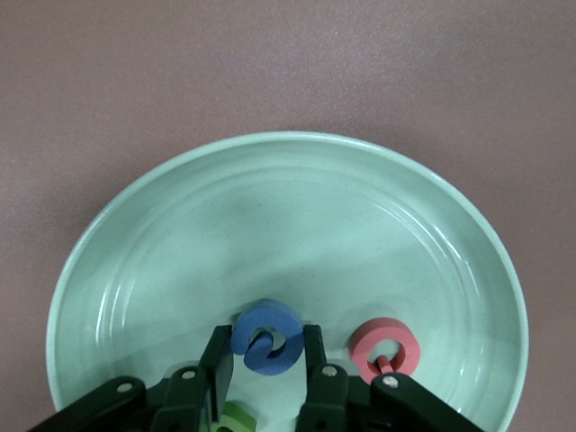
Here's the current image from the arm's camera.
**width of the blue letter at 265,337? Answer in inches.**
1.1 inches

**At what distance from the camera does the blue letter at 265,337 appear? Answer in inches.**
5.8 inches

